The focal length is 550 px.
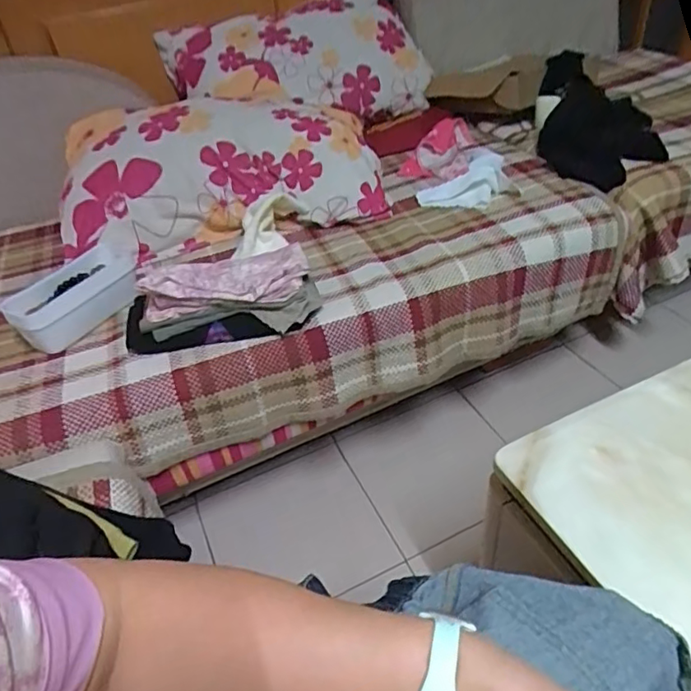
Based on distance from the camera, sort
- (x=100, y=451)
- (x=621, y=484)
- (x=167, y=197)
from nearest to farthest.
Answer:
(x=621, y=484) → (x=100, y=451) → (x=167, y=197)

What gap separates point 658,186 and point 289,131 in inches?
29.61

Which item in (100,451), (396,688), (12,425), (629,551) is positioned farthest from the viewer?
(12,425)

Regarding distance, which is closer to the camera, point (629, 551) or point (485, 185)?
point (629, 551)

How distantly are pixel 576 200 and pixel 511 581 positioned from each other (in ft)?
2.818

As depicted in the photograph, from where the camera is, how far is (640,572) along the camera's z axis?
45.2 cm

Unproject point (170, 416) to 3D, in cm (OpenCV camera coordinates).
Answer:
(-25.8, 10.5, 81.0)

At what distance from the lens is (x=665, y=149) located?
45.15 inches

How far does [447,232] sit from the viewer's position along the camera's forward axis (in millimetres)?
1046

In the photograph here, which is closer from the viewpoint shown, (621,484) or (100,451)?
(621,484)

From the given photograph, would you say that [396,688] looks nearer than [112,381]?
Yes

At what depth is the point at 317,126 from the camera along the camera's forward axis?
114.9 centimetres

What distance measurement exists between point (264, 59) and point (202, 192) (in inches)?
18.42

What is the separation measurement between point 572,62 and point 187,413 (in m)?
1.287

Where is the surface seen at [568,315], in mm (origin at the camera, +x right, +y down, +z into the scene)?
(444, -60, 1089)

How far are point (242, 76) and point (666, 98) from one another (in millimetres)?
1044

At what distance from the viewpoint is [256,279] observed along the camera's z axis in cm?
87.8

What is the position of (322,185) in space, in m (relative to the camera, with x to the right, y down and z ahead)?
(-0.047, -0.322, 1.105)

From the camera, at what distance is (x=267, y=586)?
0.325 m

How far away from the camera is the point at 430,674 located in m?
0.293

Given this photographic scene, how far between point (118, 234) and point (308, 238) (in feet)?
1.202

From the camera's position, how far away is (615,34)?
1.659m

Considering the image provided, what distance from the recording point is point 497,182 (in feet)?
3.632
